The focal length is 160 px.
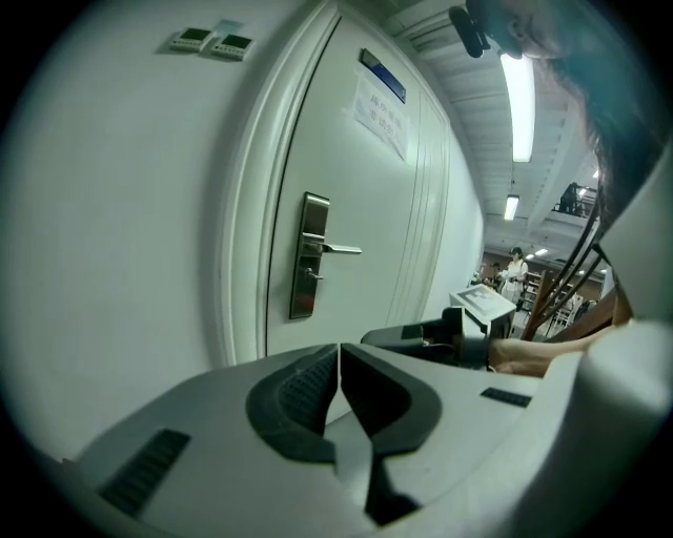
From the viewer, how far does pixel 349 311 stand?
542 mm

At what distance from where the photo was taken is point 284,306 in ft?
1.269

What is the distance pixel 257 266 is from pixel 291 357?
0.283 meters

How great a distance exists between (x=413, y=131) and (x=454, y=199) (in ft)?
2.513

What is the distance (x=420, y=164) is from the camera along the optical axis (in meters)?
0.614

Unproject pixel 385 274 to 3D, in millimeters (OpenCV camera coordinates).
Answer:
(194, 27, 623)

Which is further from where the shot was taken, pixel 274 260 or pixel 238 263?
pixel 274 260

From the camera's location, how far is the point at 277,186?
307 millimetres

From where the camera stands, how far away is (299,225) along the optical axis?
1.180 feet

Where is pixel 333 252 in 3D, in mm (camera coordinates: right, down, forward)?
(-8, -36, 366)

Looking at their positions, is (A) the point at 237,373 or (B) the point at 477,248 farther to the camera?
(B) the point at 477,248

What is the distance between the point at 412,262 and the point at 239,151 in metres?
0.781

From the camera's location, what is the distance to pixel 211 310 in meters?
0.276

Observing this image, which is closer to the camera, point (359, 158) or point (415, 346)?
point (415, 346)

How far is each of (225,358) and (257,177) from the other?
0.406 meters

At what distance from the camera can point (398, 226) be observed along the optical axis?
0.600 m

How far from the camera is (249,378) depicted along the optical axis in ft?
0.191

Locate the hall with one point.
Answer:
[514, 267]
